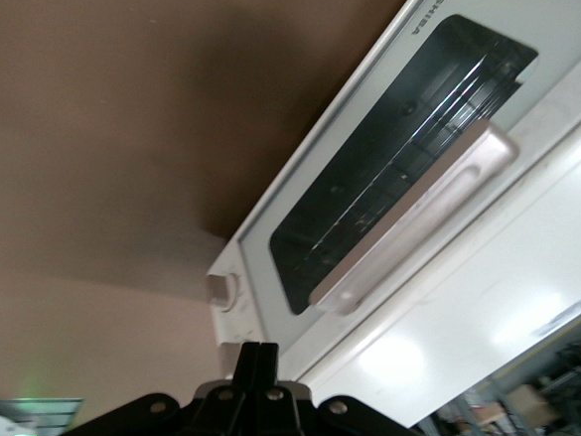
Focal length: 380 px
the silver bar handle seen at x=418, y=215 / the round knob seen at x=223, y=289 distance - 0.22 m
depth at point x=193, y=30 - 0.28 m
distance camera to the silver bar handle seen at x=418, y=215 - 0.20 m
